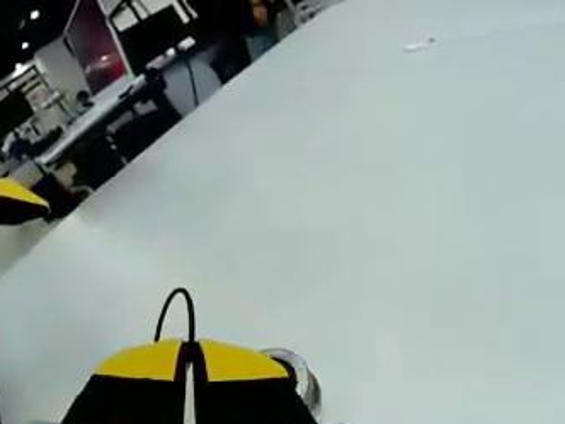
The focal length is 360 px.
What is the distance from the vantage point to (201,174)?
40.6 centimetres

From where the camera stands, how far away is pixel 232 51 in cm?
198.8

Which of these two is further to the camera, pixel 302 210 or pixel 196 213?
pixel 196 213

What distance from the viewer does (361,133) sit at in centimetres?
31.2

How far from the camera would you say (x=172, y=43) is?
94.64 inches

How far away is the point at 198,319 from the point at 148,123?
1965 mm

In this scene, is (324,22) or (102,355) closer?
(102,355)

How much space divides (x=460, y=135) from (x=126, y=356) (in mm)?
252

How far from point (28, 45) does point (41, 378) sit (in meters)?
5.045

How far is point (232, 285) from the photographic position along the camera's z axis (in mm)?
233

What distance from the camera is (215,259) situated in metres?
0.264

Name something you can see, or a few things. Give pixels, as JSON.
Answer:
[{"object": "rubber ring", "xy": [177, 314]}]

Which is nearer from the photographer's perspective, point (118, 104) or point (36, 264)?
point (36, 264)

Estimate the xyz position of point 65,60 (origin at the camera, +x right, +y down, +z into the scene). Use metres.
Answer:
(-2.825, -1.999, 3.841)

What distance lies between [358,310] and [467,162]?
4.85 inches

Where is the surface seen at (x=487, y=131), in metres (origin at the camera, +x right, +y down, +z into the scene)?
(0.153, -0.050, 0.229)

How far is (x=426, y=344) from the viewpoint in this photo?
145mm

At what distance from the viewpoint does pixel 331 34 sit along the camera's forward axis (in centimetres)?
67.8
